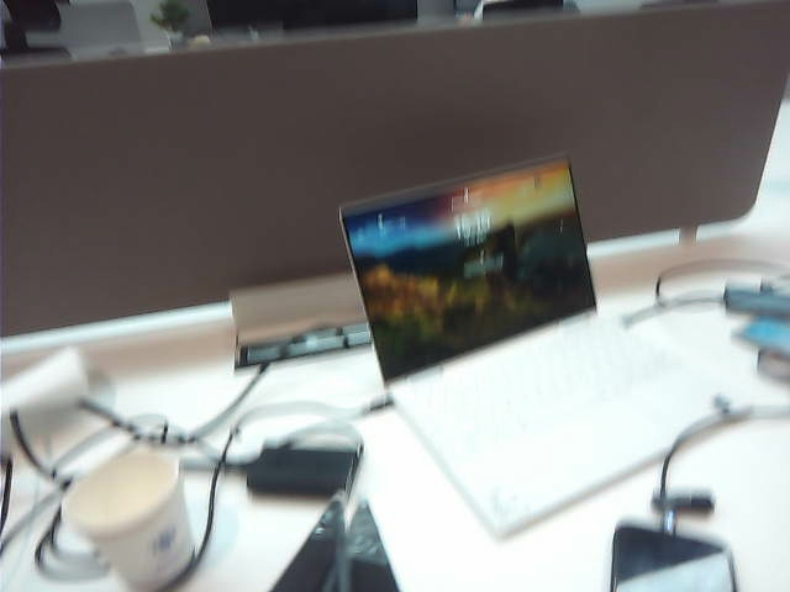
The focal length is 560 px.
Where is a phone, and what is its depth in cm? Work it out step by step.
Position in the image: (651, 560)
Edges: (612, 558), (731, 558)
Apparent size = 731 - 612 = 119 px
True size ~ 8.6 cm
Distance from the camera = focal length * true size / apparent size = 560 * 8.6 / 119 = 40.5 cm
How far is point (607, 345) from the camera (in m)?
0.639
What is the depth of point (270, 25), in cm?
179.6
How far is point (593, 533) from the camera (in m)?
0.438
